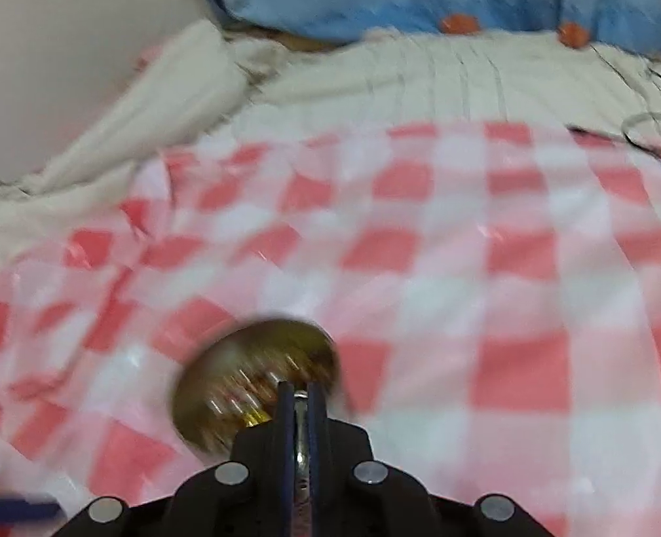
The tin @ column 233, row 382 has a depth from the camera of 23.5 cm.
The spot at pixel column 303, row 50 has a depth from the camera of 84.8 cm.
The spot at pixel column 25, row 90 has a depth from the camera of 64.1 cm.
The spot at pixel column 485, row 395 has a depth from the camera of 19.5 cm.
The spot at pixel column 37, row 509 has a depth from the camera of 14.9 cm.
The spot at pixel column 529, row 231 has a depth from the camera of 28.8 cm.
